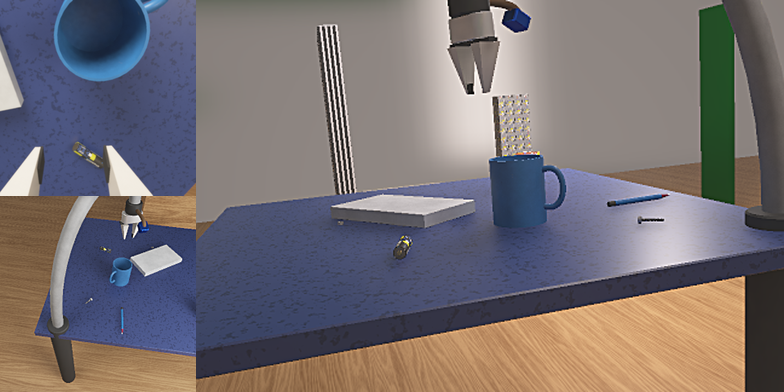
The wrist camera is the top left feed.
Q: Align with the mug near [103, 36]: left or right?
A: right
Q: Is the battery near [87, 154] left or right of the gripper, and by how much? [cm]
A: 2.7 centimetres to the right
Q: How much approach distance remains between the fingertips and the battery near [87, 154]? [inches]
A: 7.6 inches
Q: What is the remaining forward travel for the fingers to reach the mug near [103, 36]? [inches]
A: 8.3 inches
